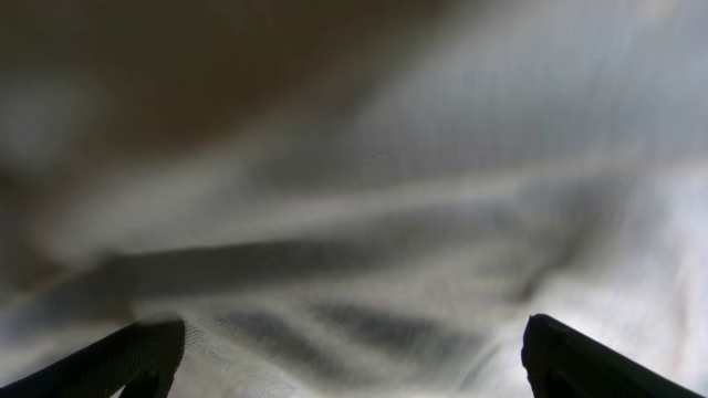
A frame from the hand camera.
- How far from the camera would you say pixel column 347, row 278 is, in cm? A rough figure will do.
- About 9 cm
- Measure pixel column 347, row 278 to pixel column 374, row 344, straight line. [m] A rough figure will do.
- About 0.04 m
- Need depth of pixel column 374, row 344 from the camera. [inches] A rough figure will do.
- About 4 in
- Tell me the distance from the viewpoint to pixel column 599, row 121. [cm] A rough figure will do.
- About 6 cm
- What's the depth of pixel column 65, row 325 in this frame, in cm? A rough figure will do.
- About 9 cm
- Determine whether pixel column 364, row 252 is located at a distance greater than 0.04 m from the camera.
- Yes
